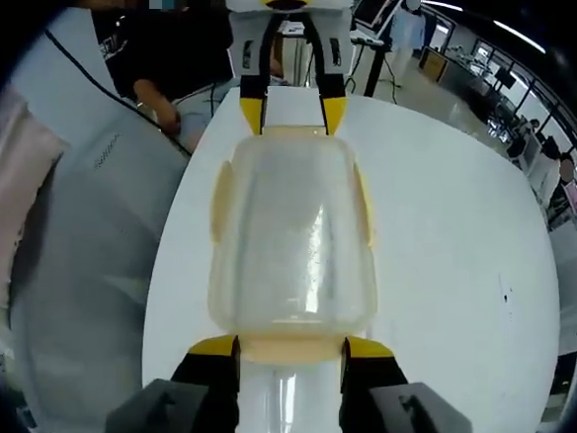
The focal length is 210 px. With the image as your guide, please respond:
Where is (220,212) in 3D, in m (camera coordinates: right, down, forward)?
(-0.047, -0.004, 0.140)

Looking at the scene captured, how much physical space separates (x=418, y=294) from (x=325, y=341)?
18.6 centimetres

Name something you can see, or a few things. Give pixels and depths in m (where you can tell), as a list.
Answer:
- white table (455, 241): 0.256 m
- clear plastic container (292, 245)

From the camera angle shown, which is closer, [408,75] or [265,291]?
[265,291]

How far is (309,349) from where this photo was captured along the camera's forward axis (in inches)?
4.03

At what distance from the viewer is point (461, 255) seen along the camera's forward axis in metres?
0.244

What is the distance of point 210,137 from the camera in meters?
0.342

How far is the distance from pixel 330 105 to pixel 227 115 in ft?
0.946

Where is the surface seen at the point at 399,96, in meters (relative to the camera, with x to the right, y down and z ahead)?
(1.338, -1.506, 1.979)

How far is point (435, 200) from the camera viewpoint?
293 mm

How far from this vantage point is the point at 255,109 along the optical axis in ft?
0.572

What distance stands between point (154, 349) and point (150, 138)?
298mm

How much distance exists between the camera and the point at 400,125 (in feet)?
1.301

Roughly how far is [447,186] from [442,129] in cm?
25.2

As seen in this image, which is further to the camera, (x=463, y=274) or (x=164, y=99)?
(x=164, y=99)

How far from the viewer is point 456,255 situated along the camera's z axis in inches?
9.61

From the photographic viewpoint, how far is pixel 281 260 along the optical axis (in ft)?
0.595

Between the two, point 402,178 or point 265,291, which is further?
point 402,178
